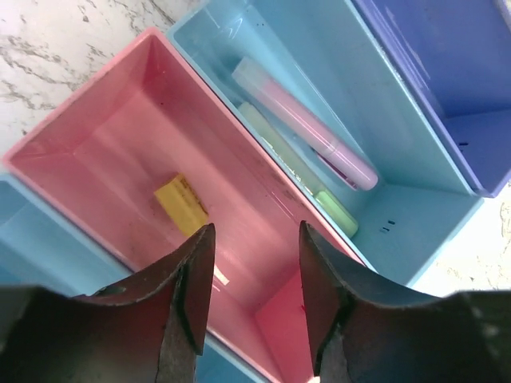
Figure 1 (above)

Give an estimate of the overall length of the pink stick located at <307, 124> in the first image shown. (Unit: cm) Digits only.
11.5
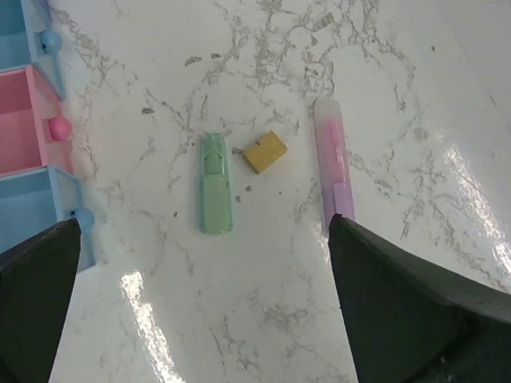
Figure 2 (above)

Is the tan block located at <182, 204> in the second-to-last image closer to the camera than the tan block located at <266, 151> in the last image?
Yes.
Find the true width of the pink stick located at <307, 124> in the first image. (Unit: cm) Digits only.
1.6
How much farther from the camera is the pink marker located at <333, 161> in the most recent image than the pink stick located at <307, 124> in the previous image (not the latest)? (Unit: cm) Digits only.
19.0
